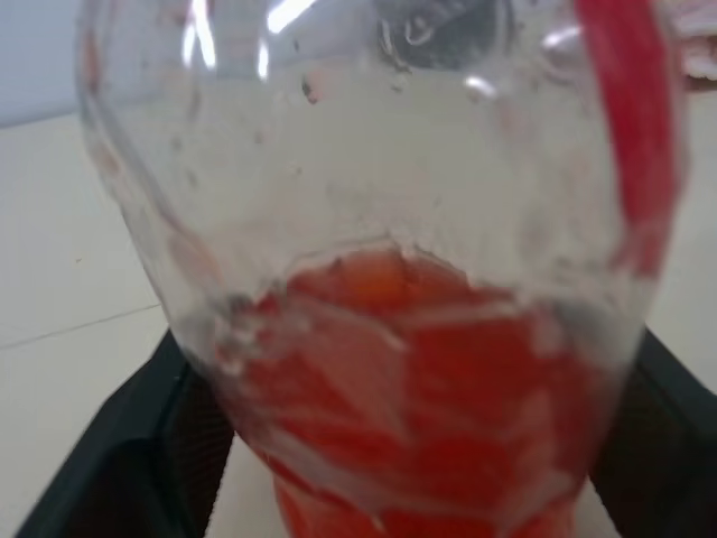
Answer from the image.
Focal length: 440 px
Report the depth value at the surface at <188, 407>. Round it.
Approx. 0.07 m.
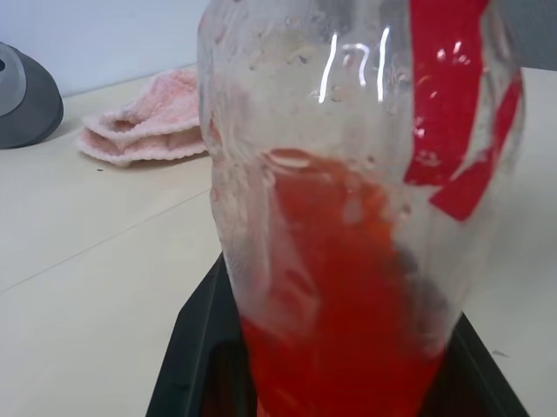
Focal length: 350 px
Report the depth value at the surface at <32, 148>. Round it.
Approx. 0.39 m.
